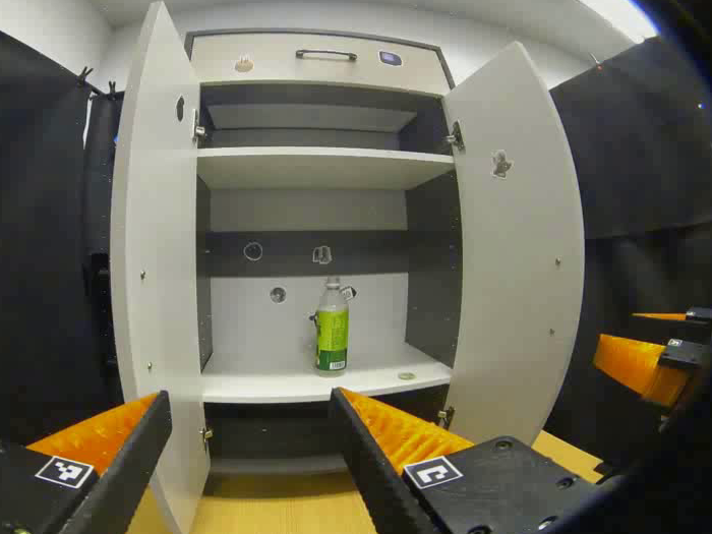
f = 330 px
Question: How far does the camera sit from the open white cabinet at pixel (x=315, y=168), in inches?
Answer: 21.9 inches

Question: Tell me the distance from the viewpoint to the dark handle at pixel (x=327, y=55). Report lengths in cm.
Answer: 46.6 centimeters

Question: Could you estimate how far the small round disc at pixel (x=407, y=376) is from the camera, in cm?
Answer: 58.3 centimeters

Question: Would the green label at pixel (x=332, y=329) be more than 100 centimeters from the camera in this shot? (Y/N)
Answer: N

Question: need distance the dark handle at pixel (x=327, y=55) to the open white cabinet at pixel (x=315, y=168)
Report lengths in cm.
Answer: 24.1 centimeters

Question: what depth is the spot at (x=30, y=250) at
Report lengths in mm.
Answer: 563 millimeters

